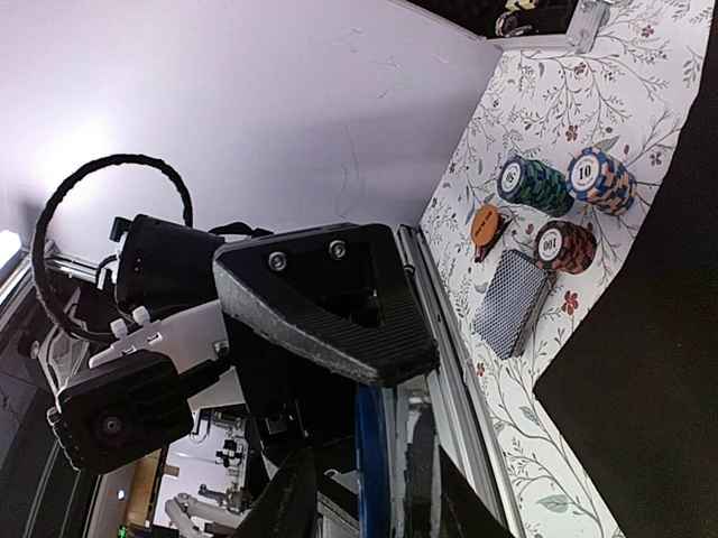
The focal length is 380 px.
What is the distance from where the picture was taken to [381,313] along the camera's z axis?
0.097m

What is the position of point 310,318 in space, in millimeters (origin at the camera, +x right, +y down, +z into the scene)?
(-13, 13, 96)

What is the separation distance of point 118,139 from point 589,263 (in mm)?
712

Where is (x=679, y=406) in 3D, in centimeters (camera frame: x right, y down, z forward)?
(18.5, 8.1, 15.8)

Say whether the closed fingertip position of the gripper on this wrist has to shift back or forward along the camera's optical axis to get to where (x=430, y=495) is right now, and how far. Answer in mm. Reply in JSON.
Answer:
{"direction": "back", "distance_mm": 20}

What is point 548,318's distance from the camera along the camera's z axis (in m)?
0.298

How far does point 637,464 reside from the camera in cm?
16.8

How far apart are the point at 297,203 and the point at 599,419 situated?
1.895ft

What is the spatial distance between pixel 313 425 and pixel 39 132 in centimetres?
76.6

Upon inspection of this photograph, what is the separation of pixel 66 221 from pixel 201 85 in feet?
1.409

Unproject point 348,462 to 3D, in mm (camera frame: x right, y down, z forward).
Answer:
(-5, 77, 139)

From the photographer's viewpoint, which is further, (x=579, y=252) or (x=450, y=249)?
(x=450, y=249)

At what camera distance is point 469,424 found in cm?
36.0

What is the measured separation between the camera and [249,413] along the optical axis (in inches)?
5.78

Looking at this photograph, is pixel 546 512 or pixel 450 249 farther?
pixel 450 249

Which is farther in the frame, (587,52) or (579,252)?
(587,52)

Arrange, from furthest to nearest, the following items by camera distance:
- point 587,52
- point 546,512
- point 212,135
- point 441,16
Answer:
point 212,135 > point 441,16 > point 587,52 > point 546,512

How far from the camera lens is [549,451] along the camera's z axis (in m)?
0.249

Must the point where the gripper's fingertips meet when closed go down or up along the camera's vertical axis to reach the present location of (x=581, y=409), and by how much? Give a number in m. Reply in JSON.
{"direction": "down", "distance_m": 0.046}

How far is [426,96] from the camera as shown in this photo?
568 millimetres

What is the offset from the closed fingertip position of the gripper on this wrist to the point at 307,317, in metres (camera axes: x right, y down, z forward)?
(-0.015, -0.039, 0.004)

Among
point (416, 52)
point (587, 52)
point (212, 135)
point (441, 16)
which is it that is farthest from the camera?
point (212, 135)

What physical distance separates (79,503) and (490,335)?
210.67 inches

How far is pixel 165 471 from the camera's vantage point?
9.553 ft

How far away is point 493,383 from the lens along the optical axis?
344 millimetres

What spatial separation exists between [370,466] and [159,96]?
2.114ft

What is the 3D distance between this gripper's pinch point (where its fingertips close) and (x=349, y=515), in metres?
0.033
